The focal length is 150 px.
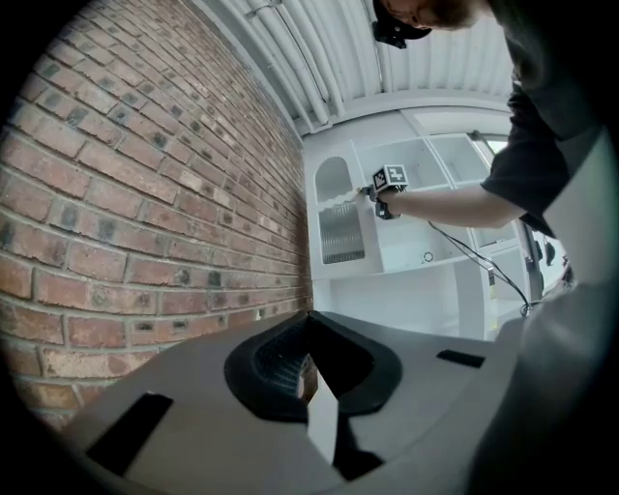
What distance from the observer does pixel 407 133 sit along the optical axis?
912mm

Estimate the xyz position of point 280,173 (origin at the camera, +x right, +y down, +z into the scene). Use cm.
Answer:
(-15.7, -39.3, 75.2)

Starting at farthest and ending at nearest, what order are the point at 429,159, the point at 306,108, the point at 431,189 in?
the point at 306,108 → the point at 429,159 → the point at 431,189

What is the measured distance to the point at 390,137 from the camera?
97.0 centimetres

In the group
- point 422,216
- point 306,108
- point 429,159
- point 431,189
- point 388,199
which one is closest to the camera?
point 422,216

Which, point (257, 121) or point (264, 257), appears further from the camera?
point (257, 121)

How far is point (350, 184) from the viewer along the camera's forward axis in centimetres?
67.3

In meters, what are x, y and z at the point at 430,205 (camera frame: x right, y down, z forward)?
(0.296, -0.095, 0.286)

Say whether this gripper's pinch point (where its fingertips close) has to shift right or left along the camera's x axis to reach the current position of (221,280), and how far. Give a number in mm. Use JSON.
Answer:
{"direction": "left", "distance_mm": 240}

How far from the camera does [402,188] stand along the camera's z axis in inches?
14.09

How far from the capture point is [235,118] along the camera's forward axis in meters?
0.445

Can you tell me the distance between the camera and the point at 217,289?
0.333 m

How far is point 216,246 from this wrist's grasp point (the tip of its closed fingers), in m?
0.355

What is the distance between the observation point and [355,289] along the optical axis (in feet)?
2.567

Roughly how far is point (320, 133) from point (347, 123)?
29.3cm

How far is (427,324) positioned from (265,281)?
83.5 cm

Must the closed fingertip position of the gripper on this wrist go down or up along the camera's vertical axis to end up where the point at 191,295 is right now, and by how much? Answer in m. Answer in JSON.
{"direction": "down", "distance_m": 0.061}

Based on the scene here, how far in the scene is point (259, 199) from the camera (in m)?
0.561

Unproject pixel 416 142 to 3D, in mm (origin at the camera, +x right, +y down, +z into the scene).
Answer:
(579, -549, 581)

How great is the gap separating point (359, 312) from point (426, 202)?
0.661m

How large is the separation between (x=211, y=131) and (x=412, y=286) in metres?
1.089

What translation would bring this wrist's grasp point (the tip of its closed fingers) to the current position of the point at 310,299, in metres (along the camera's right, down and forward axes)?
(0.007, 0.290, 0.768)

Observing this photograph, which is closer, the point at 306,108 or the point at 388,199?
the point at 388,199

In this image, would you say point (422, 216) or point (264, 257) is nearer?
point (422, 216)

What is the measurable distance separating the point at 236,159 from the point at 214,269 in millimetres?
391

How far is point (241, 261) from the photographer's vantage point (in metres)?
0.429

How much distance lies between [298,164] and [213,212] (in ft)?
2.975
